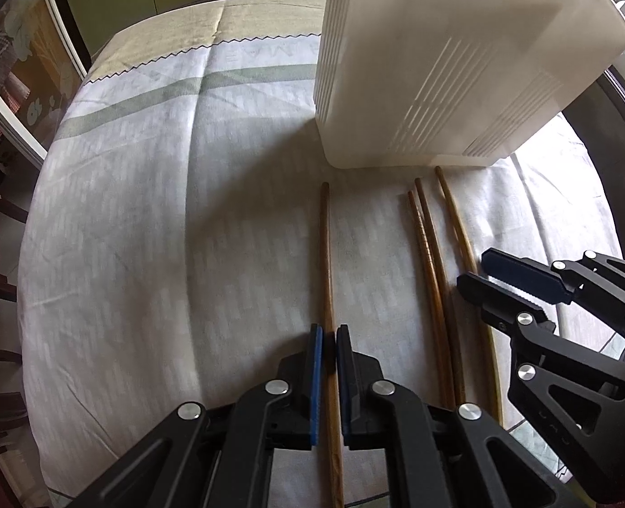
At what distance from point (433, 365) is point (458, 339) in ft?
0.07

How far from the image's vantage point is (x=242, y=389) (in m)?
0.12

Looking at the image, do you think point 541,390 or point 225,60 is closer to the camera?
point 541,390

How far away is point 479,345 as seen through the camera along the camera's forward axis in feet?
0.44

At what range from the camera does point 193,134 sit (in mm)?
155

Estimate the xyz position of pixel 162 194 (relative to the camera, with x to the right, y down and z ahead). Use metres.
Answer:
(-0.087, -0.035, 0.142)

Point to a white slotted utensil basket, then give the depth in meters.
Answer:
[442, 70], 0.082 meters

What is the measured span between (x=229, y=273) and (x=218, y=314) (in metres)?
0.02

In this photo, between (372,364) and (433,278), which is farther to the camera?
(433,278)

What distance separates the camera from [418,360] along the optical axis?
0.422 feet

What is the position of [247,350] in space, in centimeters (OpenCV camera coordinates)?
(-3.1, 4.5, 12.3)

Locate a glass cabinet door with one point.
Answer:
[9, 74]

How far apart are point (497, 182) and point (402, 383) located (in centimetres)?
15.7

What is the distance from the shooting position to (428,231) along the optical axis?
14.9 cm

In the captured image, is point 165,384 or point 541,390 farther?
point 165,384

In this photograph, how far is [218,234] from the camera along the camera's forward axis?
0.14 m

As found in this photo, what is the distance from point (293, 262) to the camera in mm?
137

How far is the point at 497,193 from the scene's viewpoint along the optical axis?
0.541 ft

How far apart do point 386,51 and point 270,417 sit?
0.12m
